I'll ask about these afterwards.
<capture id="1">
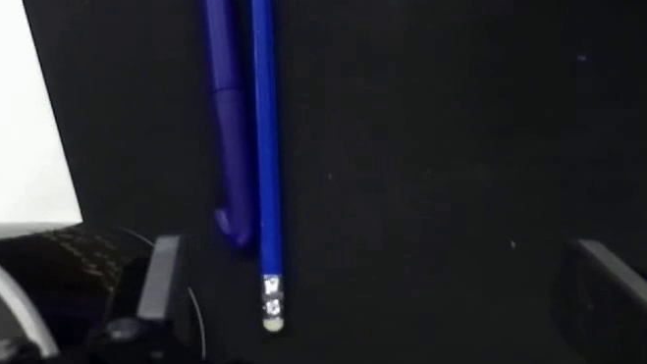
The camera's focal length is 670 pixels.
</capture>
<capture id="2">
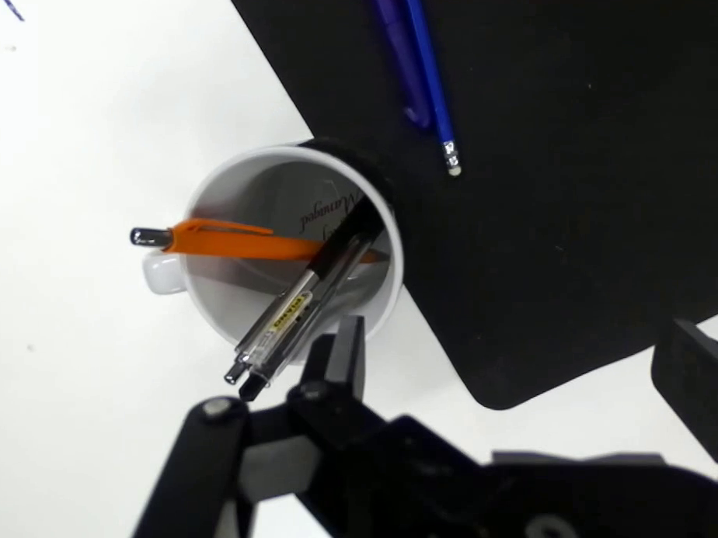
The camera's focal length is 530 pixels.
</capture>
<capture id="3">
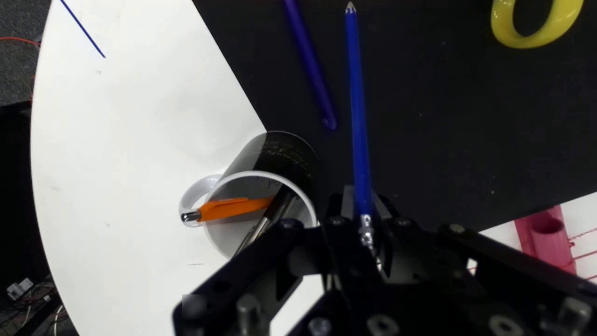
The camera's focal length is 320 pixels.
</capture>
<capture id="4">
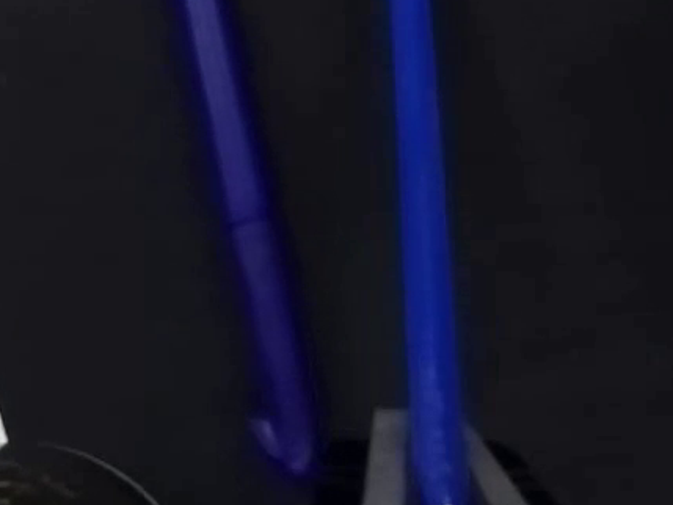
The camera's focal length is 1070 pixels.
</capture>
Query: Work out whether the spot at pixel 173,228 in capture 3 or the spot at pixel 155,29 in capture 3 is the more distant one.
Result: The spot at pixel 173,228 in capture 3.
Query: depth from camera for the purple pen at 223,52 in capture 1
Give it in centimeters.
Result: About 22.4 centimeters.
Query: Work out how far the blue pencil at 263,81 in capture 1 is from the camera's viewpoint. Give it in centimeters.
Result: About 22.5 centimeters.
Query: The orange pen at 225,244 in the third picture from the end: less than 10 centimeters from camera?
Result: No.
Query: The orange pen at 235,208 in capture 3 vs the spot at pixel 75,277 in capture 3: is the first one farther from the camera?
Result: No.
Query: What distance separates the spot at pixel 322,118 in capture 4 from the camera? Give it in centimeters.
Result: About 23.0 centimeters.
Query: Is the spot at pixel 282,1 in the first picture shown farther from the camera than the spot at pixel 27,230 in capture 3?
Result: No.
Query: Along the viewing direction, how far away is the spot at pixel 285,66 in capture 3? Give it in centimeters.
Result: About 29.0 centimeters.
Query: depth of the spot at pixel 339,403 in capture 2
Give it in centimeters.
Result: About 11.1 centimeters.
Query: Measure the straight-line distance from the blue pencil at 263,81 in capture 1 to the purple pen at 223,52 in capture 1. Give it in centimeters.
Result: About 1.7 centimeters.
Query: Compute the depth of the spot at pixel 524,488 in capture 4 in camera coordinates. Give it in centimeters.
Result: About 14.5 centimeters.
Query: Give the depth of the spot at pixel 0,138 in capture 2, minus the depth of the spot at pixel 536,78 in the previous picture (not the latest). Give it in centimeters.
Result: 4.5 centimeters.
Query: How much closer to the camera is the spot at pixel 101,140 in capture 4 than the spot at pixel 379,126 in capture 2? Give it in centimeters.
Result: 5.1 centimeters.
